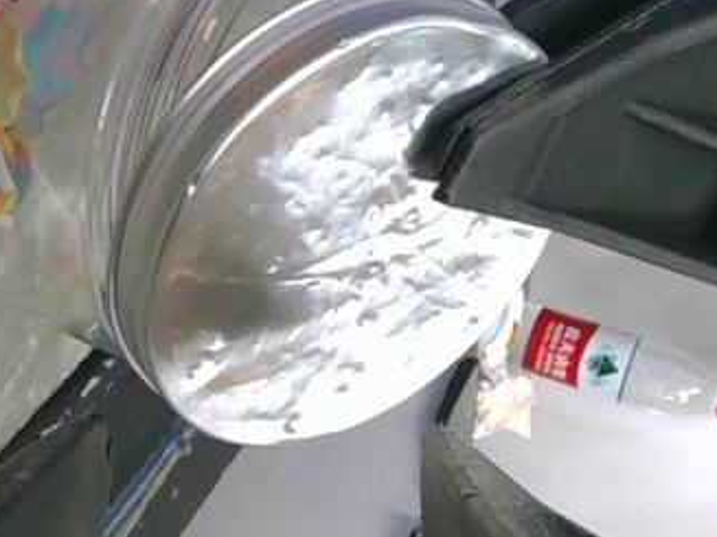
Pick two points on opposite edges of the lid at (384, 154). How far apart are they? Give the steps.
Actual span ~ 7.7 cm
Edges: (170, 402), (501, 20)
Span in the image = sqrt((501 - 170)**2 + (402 - 20)**2) = 505 px
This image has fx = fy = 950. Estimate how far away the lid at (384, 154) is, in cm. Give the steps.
Depth = focal length * actual span / span in the image = 950 * 7.7 / 505 = 14.5 cm
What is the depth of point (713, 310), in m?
0.852
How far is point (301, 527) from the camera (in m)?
0.559
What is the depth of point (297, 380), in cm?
16.1
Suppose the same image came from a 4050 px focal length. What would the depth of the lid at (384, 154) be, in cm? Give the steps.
Depth = focal length * actual span / span in the image = 4050 * 7.7 / 505 = 61.8 cm
